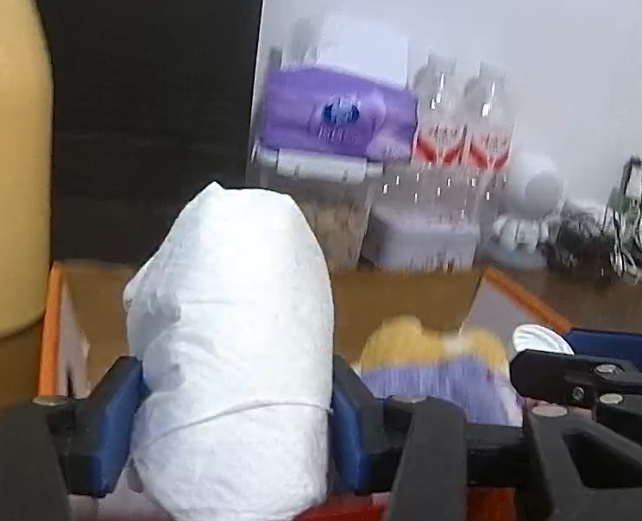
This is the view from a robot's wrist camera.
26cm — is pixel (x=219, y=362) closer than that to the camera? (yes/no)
Yes.

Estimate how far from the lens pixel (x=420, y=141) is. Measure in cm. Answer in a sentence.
The distance from the camera to pixel (x=420, y=141) is 68.6cm.

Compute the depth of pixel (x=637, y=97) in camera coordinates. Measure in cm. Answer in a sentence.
Pixel (x=637, y=97) lies at roughly 80.9cm from the camera.

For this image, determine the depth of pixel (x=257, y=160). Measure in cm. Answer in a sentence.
The estimated depth of pixel (x=257, y=160) from the camera is 56.3cm.

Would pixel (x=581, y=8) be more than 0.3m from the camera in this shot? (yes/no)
Yes.

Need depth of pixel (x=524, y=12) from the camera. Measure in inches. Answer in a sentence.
Measured from the camera, pixel (x=524, y=12) is 28.2in away.

